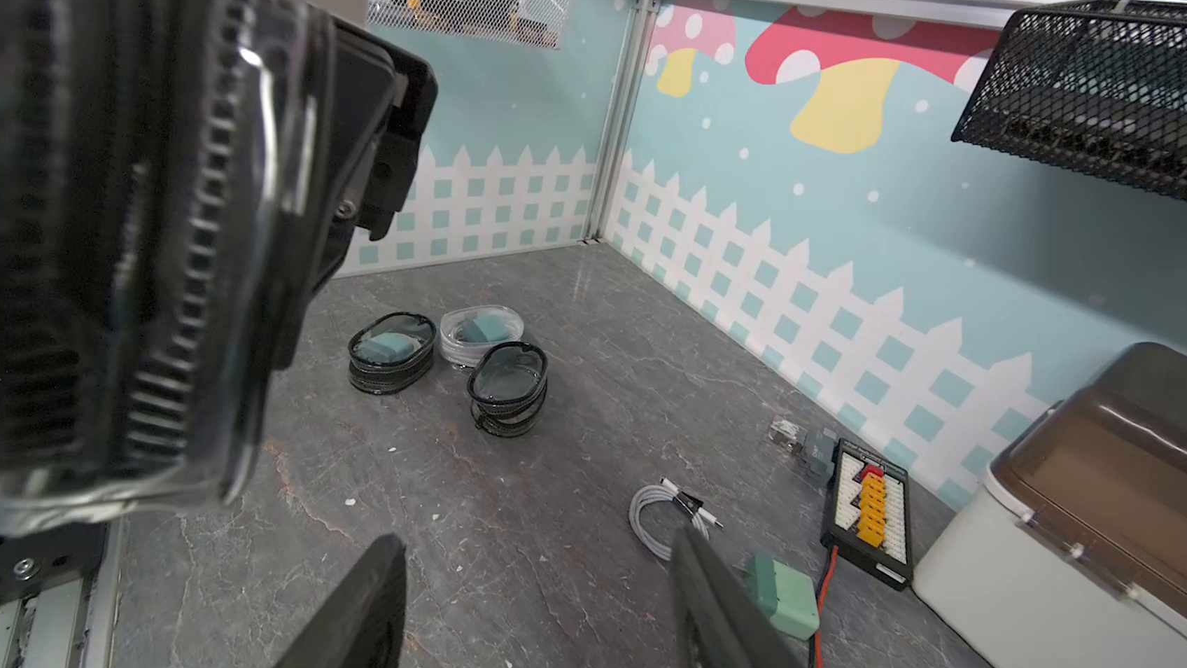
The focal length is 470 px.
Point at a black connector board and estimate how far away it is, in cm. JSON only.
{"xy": [866, 510], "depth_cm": 44.5}
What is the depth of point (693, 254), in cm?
79.3
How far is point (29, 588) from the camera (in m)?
0.308
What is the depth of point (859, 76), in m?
0.555
